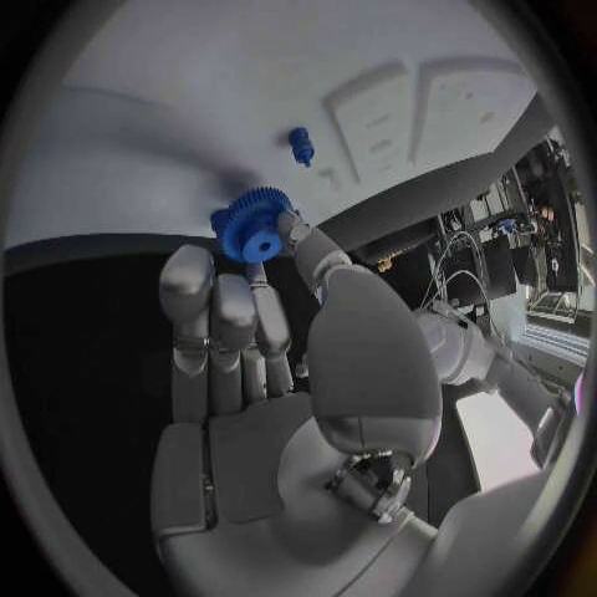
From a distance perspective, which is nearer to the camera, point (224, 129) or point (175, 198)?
point (224, 129)

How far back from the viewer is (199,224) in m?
0.15

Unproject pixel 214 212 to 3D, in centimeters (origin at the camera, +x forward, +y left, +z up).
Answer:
(13.9, 7.3, 6.5)

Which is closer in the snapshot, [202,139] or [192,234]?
[202,139]

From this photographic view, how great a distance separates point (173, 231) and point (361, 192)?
223mm

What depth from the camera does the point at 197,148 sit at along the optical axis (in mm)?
74

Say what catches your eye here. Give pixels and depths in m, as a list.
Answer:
- gear (254, 231): 0.119 m
- peg (299, 146): 0.090 m

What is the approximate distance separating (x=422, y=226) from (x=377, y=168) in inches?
47.16

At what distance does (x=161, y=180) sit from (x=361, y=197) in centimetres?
22.6

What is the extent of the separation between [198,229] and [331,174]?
142 millimetres

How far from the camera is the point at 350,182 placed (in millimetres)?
165

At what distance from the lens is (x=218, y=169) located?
97mm

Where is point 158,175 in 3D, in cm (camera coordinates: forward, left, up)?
(7.5, 8.6, 6.3)

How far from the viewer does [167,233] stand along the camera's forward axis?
0.13 meters

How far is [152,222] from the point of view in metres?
0.11

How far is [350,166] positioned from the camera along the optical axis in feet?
0.45

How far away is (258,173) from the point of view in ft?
0.38

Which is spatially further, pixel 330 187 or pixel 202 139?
pixel 330 187
